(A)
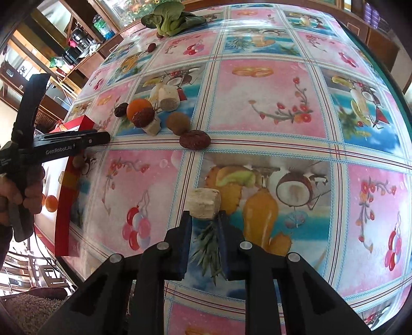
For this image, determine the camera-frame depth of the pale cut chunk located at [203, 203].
4.5 inches
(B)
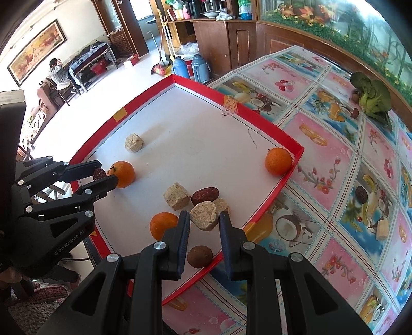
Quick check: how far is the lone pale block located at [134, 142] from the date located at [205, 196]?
5.0 inches
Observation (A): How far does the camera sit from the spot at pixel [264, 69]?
6.4 inches
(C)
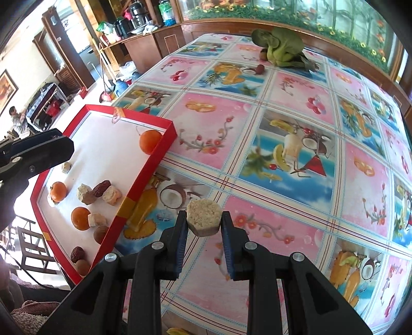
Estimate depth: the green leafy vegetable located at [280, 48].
9.4 inches
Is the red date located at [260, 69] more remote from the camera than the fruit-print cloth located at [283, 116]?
Yes
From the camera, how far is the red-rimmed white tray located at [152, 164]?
7.5 inches
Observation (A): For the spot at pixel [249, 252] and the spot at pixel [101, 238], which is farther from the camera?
The spot at pixel [101, 238]
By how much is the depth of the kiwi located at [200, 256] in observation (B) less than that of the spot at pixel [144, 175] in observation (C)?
1.7 inches
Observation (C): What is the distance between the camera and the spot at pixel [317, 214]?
5.7 inches
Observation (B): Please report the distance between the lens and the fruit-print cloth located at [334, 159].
7.1 inches
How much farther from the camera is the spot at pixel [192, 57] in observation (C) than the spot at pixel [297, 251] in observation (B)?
7.9 inches
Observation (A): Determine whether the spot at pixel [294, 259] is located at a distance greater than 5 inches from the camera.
No
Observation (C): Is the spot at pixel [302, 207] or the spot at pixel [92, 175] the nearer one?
The spot at pixel [302, 207]
